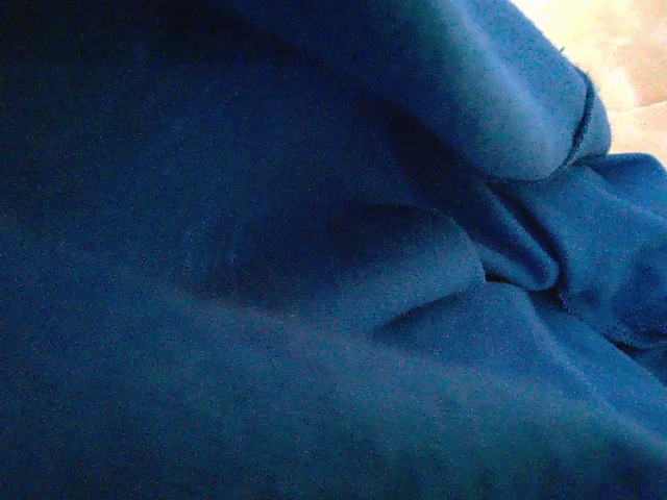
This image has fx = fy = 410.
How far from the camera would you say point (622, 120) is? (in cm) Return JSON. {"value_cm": 21.9}
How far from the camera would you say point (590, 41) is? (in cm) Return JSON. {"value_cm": 23.4}
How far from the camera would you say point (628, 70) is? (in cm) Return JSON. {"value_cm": 22.1}
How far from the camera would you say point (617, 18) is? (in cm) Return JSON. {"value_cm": 22.8}
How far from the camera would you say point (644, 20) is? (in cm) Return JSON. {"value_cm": 22.1}
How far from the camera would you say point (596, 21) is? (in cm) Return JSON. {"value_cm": 23.4}
